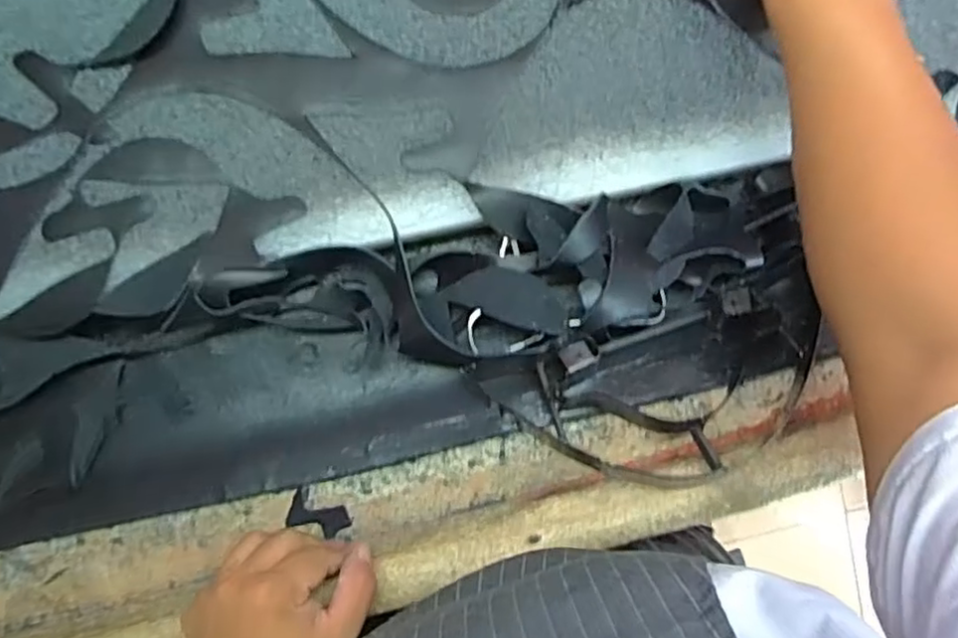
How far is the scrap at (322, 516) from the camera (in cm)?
46.3
